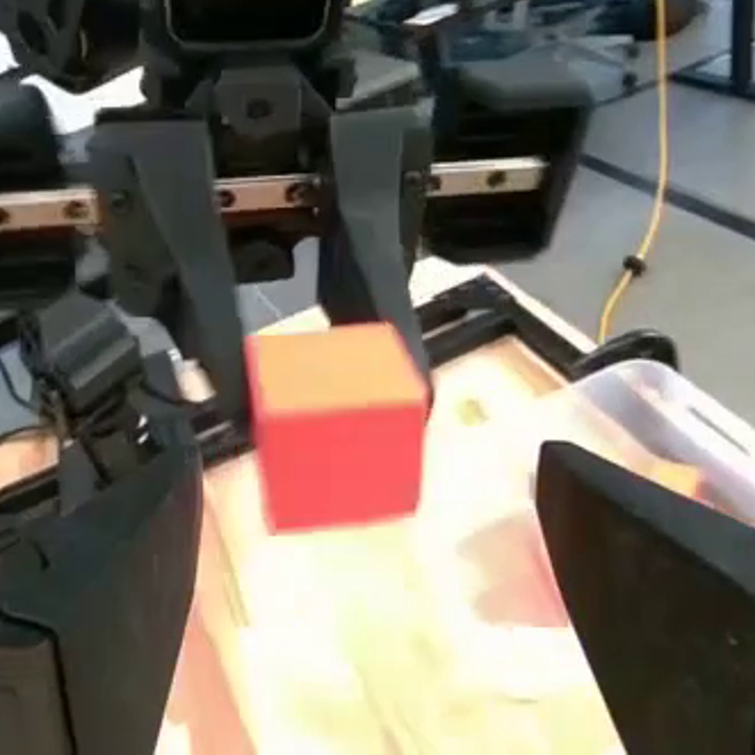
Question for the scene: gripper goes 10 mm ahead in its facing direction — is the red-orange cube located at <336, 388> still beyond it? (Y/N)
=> Y.
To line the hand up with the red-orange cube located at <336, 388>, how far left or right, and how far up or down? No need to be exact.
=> 5 mm to the left, 1 mm up.
